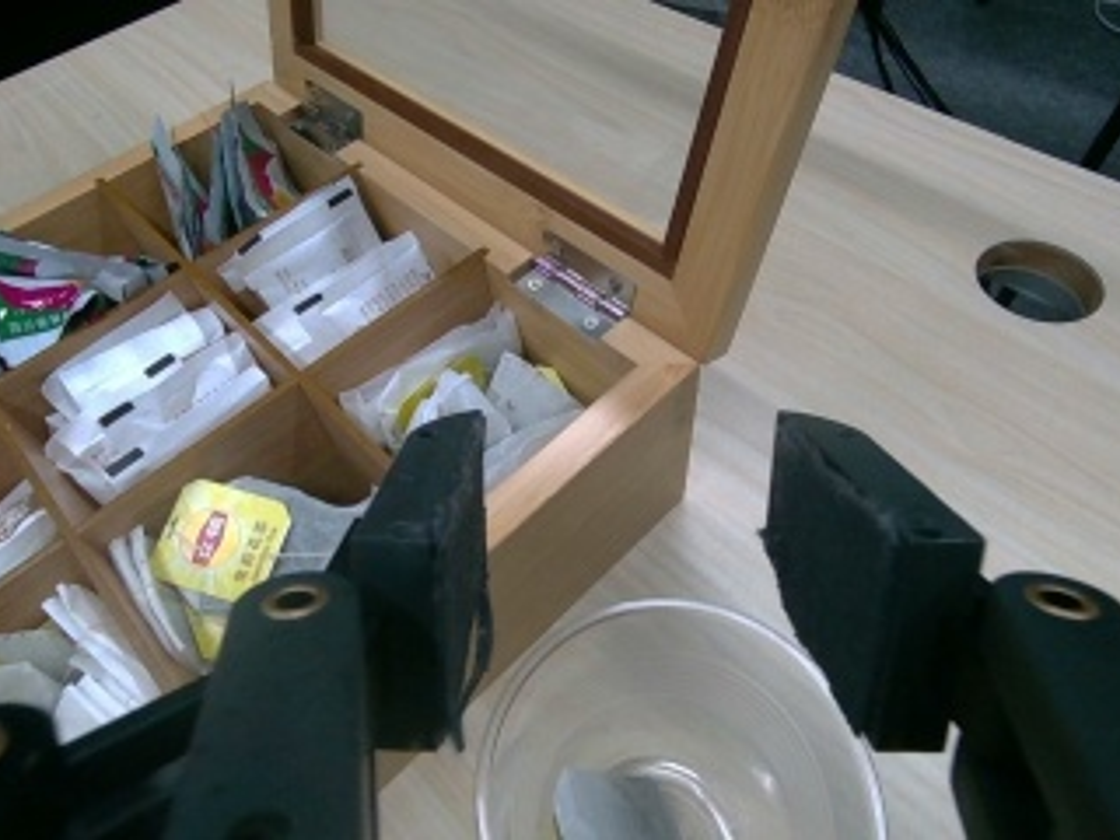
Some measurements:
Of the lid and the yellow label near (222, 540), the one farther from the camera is the lid.
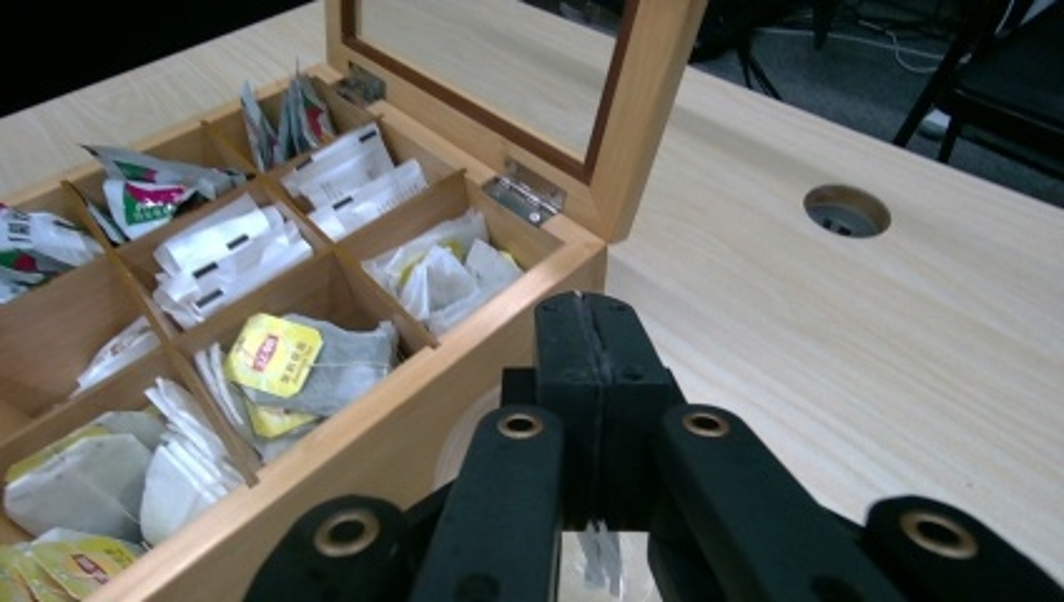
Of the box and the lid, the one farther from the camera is the lid.
